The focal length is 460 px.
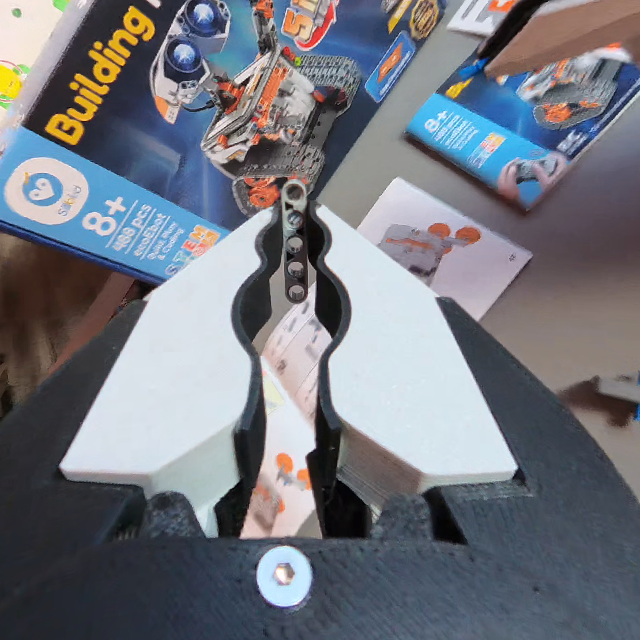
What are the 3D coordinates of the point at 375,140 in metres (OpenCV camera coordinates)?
(0.047, -0.154, 0.377)

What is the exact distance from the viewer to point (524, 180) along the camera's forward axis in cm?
28.7

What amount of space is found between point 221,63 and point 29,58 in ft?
0.540

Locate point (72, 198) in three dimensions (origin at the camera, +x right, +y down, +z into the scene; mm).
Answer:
(-160, -80, 284)

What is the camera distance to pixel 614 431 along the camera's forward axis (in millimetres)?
241

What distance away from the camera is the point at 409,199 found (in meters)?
0.343

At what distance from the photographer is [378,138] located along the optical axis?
375 millimetres

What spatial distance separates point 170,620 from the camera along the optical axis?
5.1cm

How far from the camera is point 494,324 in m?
0.286

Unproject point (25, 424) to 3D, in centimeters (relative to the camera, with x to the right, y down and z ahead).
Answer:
(-4.5, 1.5, 7.2)

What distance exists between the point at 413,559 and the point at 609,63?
0.328m

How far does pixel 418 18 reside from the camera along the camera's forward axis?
0.346 m

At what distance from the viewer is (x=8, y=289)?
304.2cm

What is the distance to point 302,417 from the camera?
35.4 centimetres
